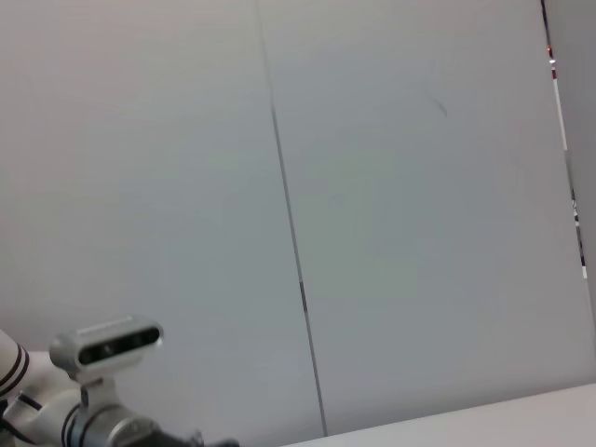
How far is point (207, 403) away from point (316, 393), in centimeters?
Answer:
15.5 centimeters.
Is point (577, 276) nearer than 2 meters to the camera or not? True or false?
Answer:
True.
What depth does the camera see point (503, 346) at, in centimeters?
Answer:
82.3 centimeters.
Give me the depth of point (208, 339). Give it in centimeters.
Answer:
80.2 centimeters.
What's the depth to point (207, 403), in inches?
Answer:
31.6 inches.
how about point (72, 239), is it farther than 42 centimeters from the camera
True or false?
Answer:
True.
